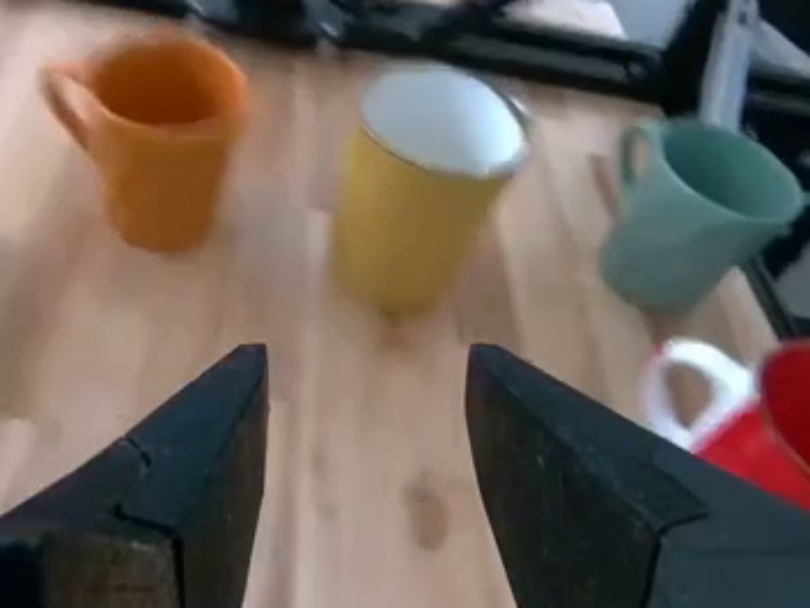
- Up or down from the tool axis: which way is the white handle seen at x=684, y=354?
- down
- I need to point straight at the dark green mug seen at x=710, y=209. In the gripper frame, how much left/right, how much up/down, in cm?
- right by 21.3 cm, down by 6.5 cm
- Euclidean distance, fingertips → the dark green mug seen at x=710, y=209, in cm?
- 37.5 cm
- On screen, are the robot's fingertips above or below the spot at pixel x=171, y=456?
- above
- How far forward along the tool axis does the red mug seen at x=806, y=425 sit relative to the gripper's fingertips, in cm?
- 21.4 cm
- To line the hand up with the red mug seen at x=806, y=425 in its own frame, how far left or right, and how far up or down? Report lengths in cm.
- right by 23.3 cm, down by 14.9 cm
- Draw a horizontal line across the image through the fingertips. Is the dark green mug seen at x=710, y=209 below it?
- no
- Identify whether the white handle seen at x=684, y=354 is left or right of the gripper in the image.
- right
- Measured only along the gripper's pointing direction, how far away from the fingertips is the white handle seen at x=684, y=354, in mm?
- 218 mm
